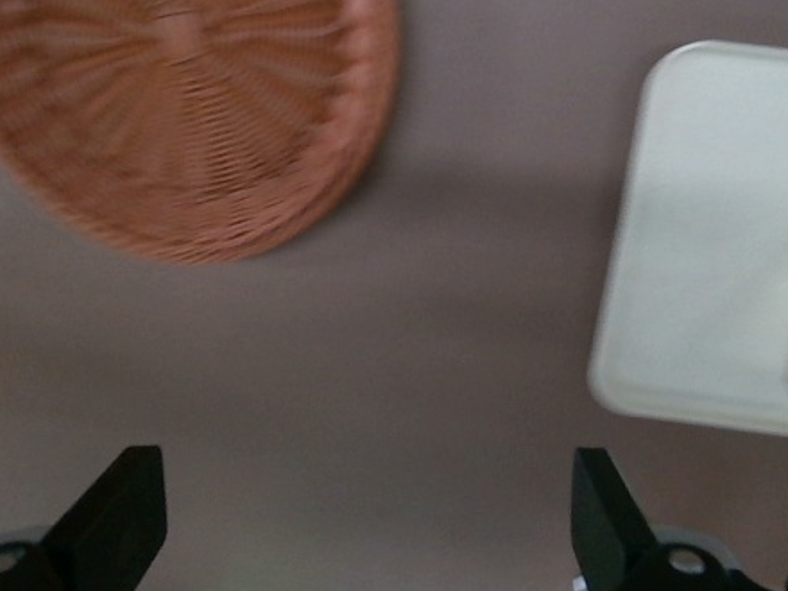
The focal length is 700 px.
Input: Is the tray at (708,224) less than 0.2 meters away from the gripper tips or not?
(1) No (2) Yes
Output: (1) No
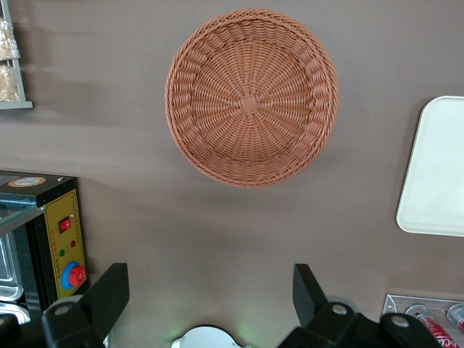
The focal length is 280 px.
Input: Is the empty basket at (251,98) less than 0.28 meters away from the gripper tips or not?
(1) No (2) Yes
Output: (1) No
